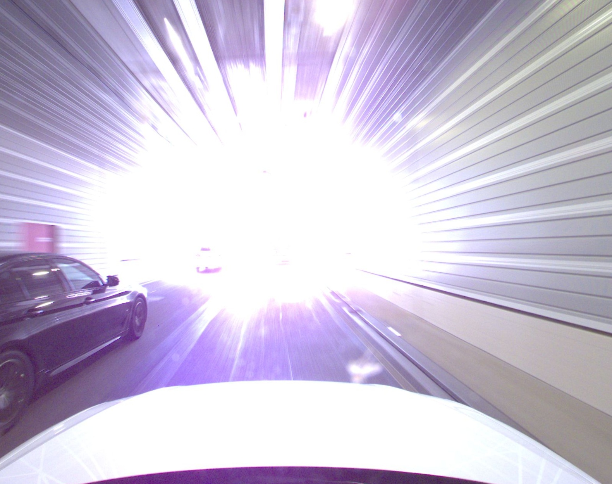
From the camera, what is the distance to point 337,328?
6676mm

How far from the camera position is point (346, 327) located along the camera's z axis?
6762mm

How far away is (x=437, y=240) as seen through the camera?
21.2 feet

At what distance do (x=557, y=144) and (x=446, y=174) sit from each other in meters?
2.29

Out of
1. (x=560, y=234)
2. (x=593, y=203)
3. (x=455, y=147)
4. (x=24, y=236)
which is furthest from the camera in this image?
(x=24, y=236)

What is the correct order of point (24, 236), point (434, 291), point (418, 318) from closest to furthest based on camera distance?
point (434, 291)
point (418, 318)
point (24, 236)

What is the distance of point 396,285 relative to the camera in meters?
8.65

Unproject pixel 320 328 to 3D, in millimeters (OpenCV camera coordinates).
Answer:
(212, 1510, 6739)

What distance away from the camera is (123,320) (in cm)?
530

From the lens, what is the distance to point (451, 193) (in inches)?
236

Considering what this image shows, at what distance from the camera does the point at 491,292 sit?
16.5 ft

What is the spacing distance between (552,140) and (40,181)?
10.2 m

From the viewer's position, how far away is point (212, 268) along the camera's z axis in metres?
17.5

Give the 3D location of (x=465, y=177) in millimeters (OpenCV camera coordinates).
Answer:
(2210, -896, 5559)

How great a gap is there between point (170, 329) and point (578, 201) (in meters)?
5.84

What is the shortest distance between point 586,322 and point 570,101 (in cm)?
197

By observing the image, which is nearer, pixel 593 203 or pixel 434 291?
pixel 593 203

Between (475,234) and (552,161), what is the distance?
5.11 ft

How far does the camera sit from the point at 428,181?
6.78 m

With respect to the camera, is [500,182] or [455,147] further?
[455,147]

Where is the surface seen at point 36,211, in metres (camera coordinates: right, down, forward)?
(-6.59, -0.73, 8.51)

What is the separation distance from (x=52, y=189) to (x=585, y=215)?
10737 millimetres

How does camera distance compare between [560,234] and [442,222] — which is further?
[442,222]
